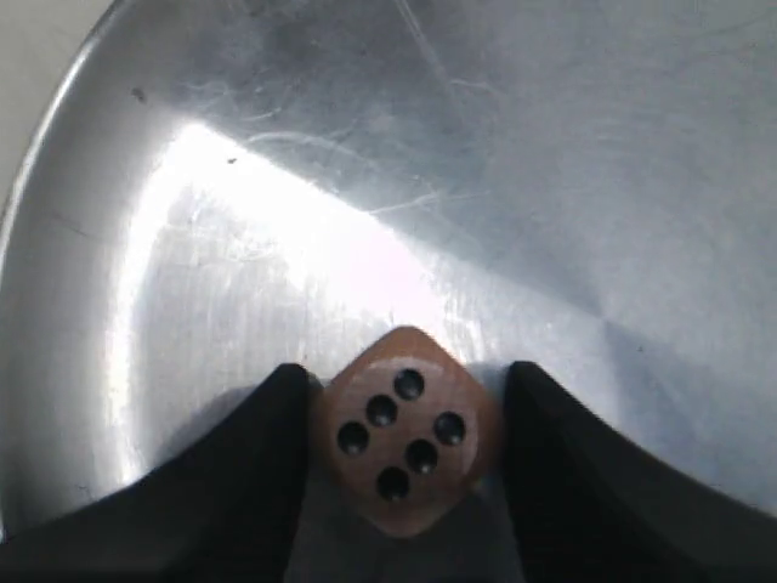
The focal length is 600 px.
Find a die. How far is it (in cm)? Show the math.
Pixel: (406, 430)
Edge pixels: (342, 371), (465, 494)
Size in the image = sqrt((465 - 342)^2 + (494 - 371)^2) = 174 px
Actual size ≈ 3.0 cm
Depth = focal length * actual size / size in the image = 600 * 3.0 / 174 = 10.3 cm
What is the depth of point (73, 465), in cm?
11.1
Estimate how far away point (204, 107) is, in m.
0.123
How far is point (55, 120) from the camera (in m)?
0.112
